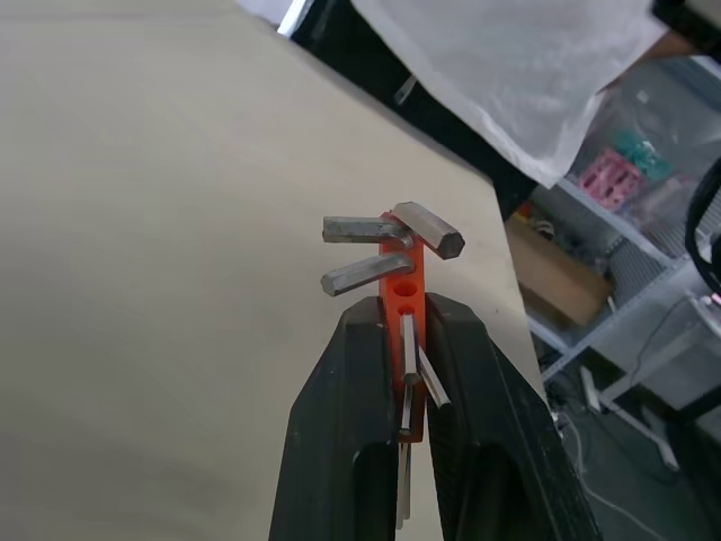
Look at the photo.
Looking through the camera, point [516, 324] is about 34 cm away.
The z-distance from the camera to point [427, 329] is 9 cm.
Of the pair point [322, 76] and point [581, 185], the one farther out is point [581, 185].
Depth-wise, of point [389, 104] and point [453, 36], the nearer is point [453, 36].
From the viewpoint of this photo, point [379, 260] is 9 cm away.
